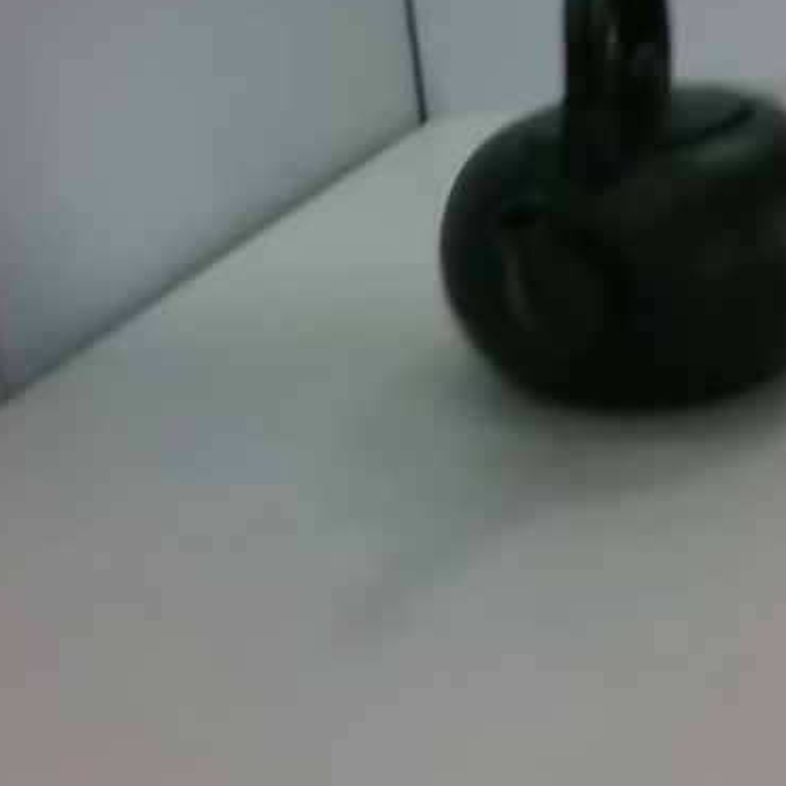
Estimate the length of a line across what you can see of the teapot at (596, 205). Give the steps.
Actual span ≈ 11.5 cm
Opposite edges: (455, 313), (744, 93)
Apparent span = √((744 − 455)² + (313 − 93)²) = 363 px
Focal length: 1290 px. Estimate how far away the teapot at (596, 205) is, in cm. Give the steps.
Depth = focal length × actual span / apparent span = 1290 × 11.5 / 363 = 40.9 cm
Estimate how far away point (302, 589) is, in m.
0.360
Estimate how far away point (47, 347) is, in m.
0.565
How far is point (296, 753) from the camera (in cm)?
29.9
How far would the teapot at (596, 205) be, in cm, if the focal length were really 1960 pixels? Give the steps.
Depth = focal length × actual span / apparent span = 1960 × 11.5 / 363 = 62.1 cm
